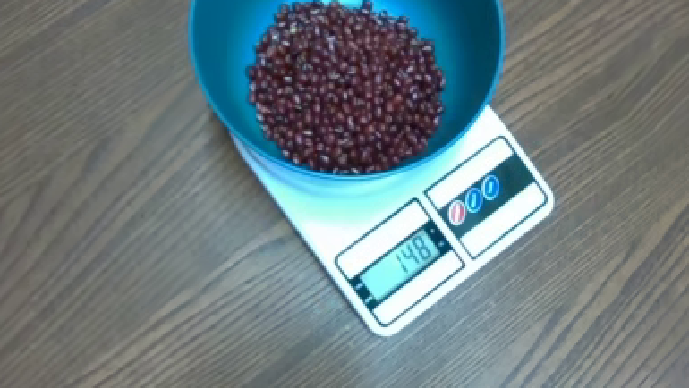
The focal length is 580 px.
the bowl seen at [228, 20] distance from lens = 348 millimetres
depth order the spot at [335, 86] vs the spot at [512, 122] - farther = the spot at [512, 122]
measured distance the bowl seen at [228, 20] to the scale seen at [414, 244] = 175 millimetres
